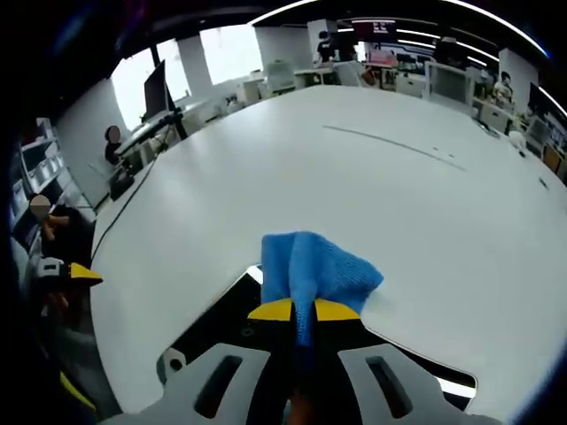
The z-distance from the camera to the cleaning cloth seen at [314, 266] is one hundred nineteen millimetres.
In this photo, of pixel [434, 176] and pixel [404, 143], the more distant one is pixel [404, 143].
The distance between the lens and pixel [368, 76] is one thousand three hundred seventy-eight millimetres.
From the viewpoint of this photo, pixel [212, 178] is two hundred eighty-nine millimetres away.
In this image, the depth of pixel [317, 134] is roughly three hundred forty-three millimetres.
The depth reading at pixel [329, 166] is two hundred fifty-four millimetres.
